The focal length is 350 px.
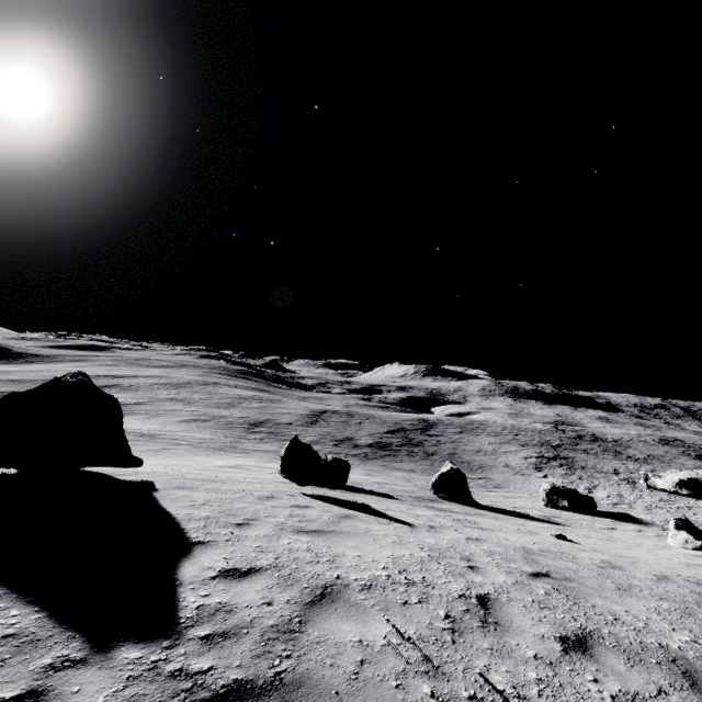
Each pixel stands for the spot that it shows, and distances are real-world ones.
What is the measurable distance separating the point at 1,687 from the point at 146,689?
95 cm

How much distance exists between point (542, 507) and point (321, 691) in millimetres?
24475

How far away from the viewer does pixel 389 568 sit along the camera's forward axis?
534cm

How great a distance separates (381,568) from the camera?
17.3 feet

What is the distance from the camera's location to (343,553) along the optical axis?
571 cm

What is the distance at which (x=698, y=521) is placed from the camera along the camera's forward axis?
22.4 metres

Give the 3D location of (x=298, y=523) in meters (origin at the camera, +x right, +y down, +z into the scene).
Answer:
(-1.04, 3.46, 7.03)

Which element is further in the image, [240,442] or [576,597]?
[240,442]

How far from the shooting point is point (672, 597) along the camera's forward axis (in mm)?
6492

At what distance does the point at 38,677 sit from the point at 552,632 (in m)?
5.12

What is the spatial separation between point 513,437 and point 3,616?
63599mm

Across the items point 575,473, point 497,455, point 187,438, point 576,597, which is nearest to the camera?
point 576,597

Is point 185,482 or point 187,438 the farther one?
point 187,438

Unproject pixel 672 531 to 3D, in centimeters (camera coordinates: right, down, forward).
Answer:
(1409, 790, 1536)

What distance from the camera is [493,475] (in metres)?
37.1

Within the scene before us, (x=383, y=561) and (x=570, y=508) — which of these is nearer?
(x=383, y=561)

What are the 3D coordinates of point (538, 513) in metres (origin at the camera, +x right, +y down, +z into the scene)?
(10.38, 9.04, 19.48)

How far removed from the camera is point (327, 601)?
4.11 meters

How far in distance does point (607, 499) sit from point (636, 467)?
2183 cm

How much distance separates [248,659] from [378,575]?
2.42 meters

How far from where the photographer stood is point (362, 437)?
4619cm

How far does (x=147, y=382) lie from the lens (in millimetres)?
77688

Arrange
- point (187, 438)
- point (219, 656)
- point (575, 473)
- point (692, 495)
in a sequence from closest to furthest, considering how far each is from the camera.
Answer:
point (219, 656) → point (187, 438) → point (692, 495) → point (575, 473)
